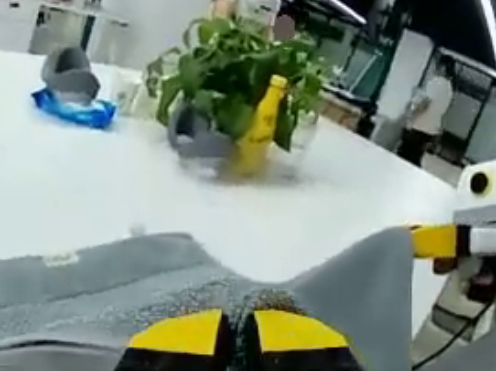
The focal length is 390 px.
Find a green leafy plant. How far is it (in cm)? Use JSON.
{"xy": [222, 68], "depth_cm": 75.2}
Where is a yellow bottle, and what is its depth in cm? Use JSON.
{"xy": [251, 150], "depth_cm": 75.7}
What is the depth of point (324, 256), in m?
0.58
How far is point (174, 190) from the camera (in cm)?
60.6
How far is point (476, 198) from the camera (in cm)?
32.6
